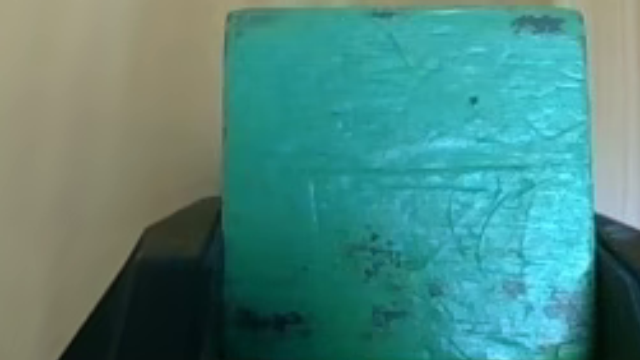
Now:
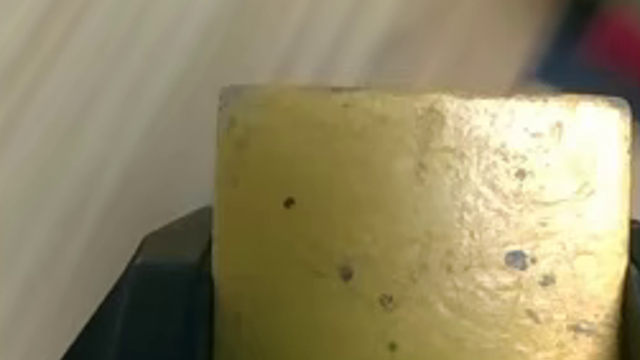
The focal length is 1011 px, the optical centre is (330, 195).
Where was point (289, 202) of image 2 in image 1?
moved
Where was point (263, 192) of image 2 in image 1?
moved
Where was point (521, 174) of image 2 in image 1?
moved
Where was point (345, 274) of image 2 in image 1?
moved
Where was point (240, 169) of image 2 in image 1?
moved
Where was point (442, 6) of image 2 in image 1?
out of view
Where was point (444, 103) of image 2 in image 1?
moved
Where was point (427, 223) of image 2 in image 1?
moved
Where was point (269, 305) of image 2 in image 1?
moved
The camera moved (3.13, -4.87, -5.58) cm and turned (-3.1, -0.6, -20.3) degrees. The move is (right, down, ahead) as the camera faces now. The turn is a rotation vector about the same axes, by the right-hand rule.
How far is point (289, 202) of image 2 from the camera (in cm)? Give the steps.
Match in image 1: it moved, so can't triangulate
Depth ≈ 9.9 cm
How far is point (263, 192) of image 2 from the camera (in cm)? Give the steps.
Match in image 1: it moved, so can't triangulate
Depth ≈ 9.8 cm
